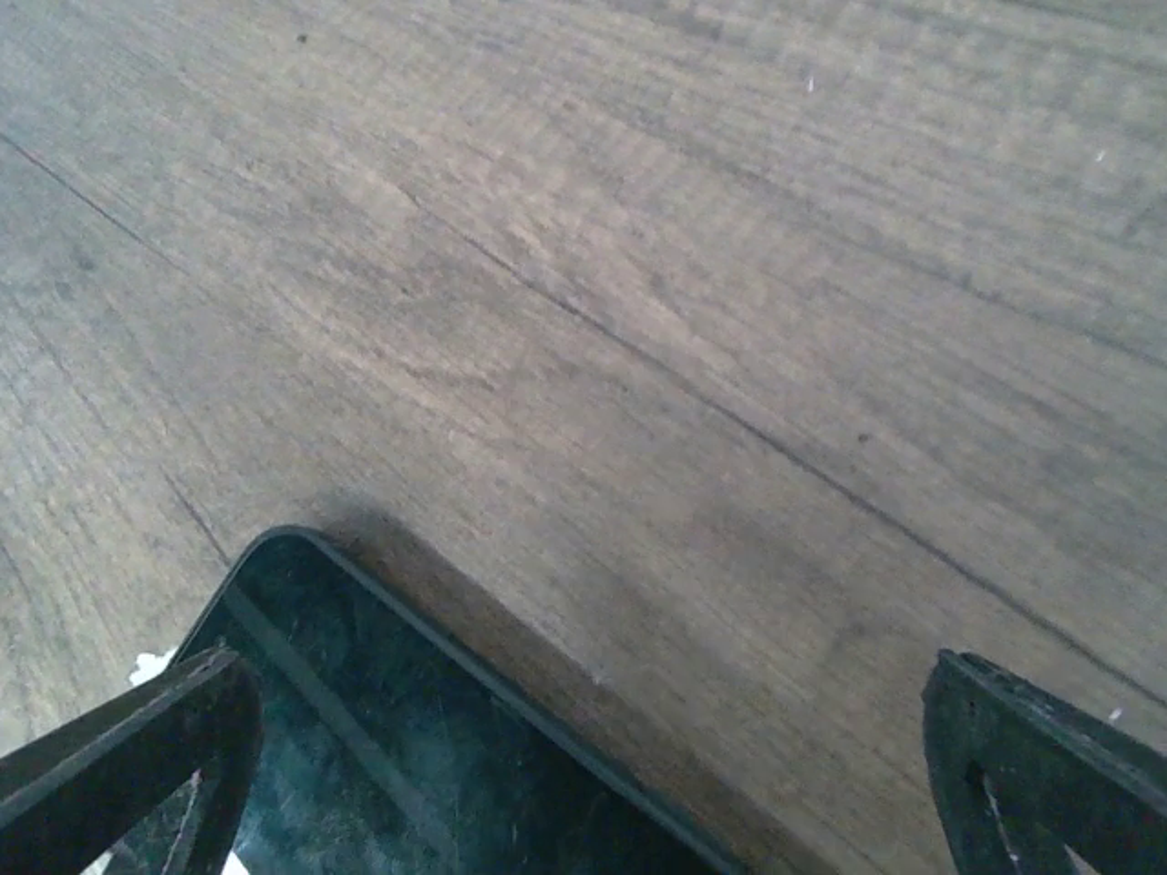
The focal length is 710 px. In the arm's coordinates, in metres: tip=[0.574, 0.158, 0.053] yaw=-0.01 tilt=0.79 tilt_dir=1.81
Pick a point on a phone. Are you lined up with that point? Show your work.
Phone: at (407, 761)
Going straight down, the gripper lands at: (636, 689)
Offset right in the picture: about -0.040 m
Offset up in the picture: about -0.011 m
Picture right, in the arm's axes = (cos(yaw), sin(yaw)) = (cos(-0.01), sin(-0.01)) = (1.000, -0.010)
Picture up, in the arm's axes = (-sin(yaw), cos(yaw)) = (0.010, 1.000)
Move = offset right * picture right + offset up * picture up = -0.040 * (1.000, -0.010) + (-0.011) * (0.010, 1.000) = (-0.040, -0.011) m
Target = tip + move = (0.574, 0.158) + (-0.040, -0.011) = (0.534, 0.147) m
Distance to move = sqrt((-0.040)^2 + (-0.011)^2) = 0.041 m
Lined up (within 0.02 m)? 0.041 >= 0.02, so no
